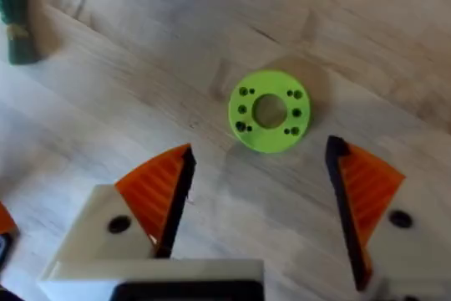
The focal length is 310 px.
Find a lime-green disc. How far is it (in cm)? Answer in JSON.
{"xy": [270, 110], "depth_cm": 33.4}
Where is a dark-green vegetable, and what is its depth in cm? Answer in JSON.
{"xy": [16, 34], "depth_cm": 35.6}
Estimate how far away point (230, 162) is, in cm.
35.0
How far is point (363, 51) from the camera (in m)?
0.325
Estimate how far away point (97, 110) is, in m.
0.368
